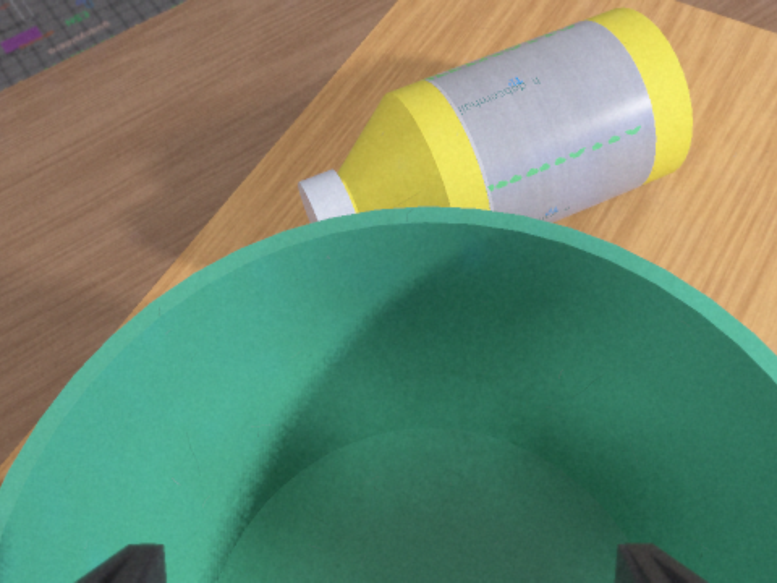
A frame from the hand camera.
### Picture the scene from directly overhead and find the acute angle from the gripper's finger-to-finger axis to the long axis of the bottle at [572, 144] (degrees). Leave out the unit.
24

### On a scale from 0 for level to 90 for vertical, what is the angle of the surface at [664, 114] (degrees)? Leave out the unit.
53

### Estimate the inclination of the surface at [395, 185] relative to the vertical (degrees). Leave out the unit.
42

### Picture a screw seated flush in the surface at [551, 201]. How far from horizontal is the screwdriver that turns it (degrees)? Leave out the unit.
7

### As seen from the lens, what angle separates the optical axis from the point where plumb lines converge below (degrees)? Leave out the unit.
30

